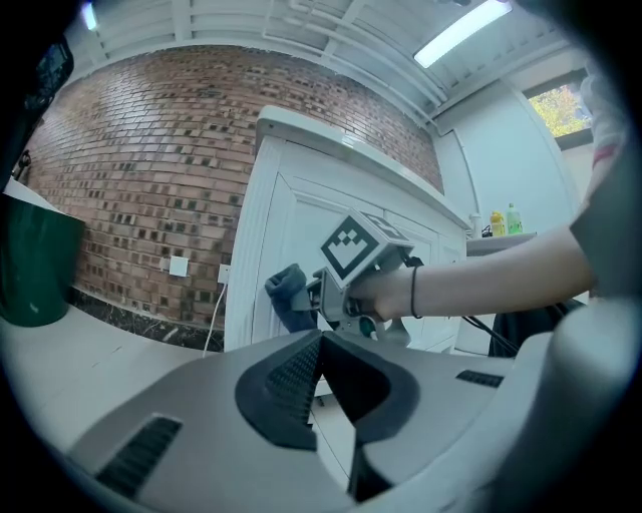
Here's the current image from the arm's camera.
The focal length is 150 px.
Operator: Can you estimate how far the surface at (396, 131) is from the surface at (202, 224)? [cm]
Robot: 196.4 cm.
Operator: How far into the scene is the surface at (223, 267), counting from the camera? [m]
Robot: 0.645 m.
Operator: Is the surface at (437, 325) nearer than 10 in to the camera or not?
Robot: No.
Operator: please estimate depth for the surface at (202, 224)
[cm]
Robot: 62.1 cm.
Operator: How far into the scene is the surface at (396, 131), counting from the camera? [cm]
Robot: 128.4 cm.
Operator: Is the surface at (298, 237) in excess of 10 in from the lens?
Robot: Yes.
